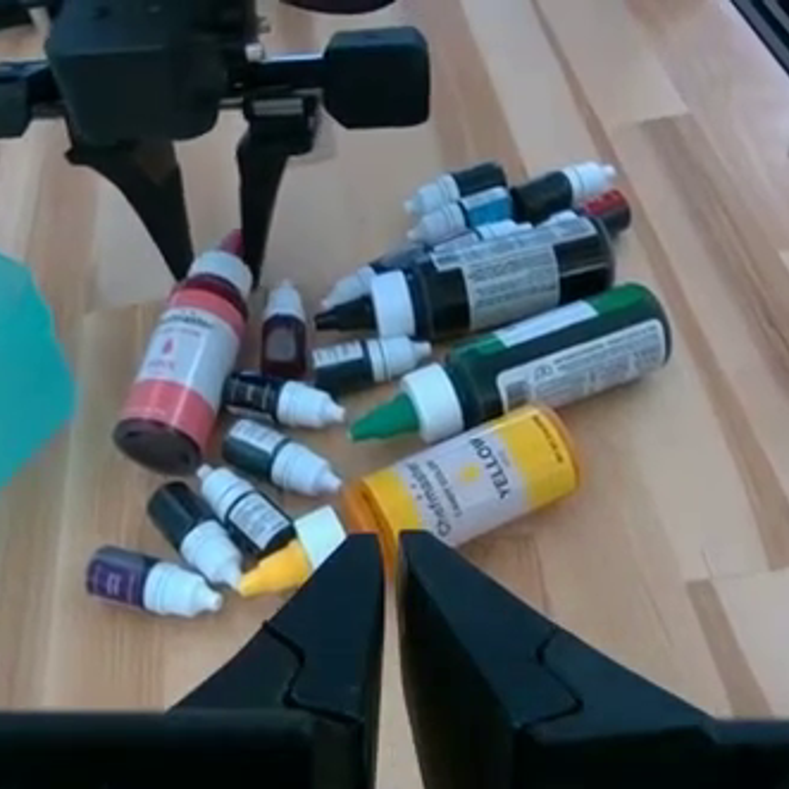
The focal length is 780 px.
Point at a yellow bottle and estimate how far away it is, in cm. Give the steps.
Position in the image: (489, 475)
Opposite edges: (240, 591), (569, 439)
Span in pixels = √((569 − 240)² + (591 − 439)²) = 362 px
Actual span ≈ 12.0 cm
Depth = focal length × actual span ÷ span in pixels = 780 × 12.0 ÷ 362 = 25.9 cm
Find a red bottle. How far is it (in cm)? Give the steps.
Position in the image: (165, 425)
Opposite edges: (154, 336), (235, 364)
Span in pixels = √((235 − 154)² + (364 − 336)²) = 86 px
Actual span ≈ 3.4 cm
Depth = focal length × actual span ÷ span in pixels = 780 × 3.4 ÷ 86 = 30.8 cm
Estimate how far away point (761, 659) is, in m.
0.238
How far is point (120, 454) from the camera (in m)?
0.319
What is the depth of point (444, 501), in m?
0.249
